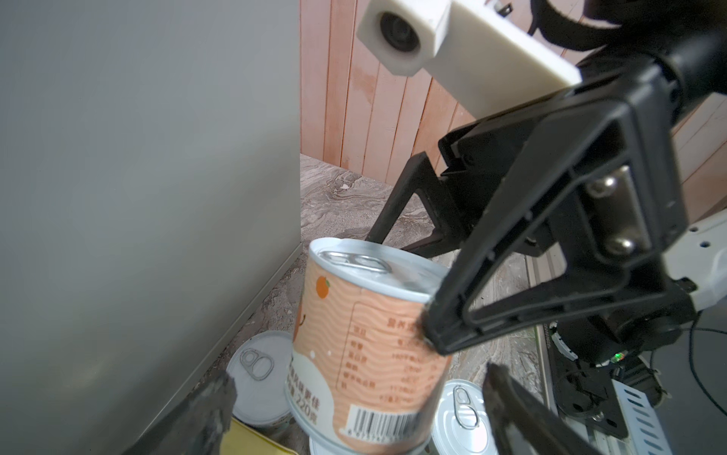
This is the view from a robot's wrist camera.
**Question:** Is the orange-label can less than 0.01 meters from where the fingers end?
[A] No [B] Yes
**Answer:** A

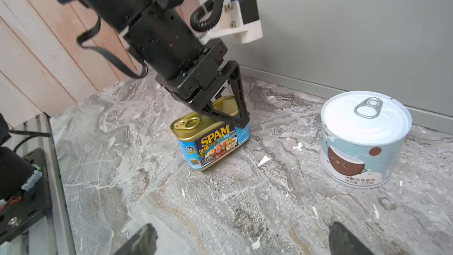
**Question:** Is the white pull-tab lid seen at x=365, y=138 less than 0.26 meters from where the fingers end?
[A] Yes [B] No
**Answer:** A

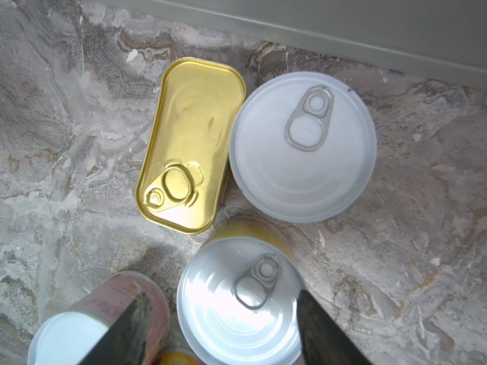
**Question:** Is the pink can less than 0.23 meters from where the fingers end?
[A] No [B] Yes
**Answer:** B

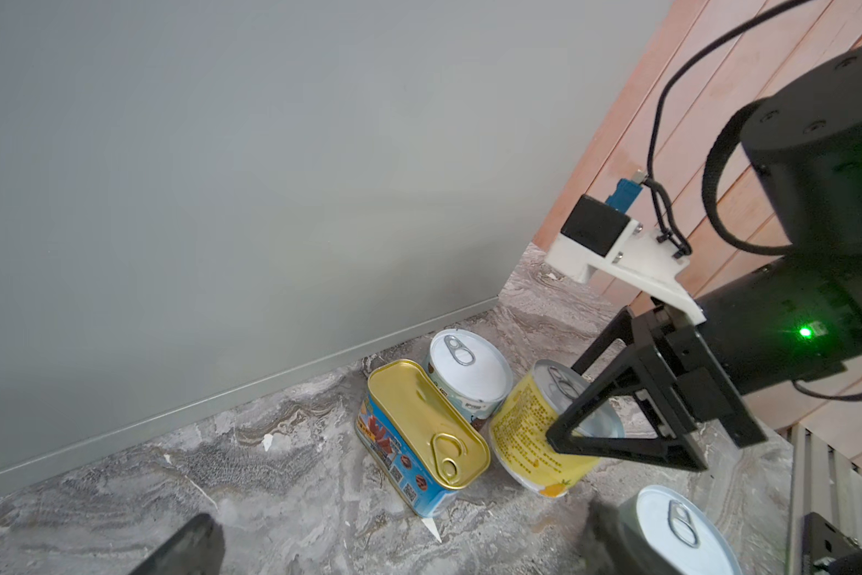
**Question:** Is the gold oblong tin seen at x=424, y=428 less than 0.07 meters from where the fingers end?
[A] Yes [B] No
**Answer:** B

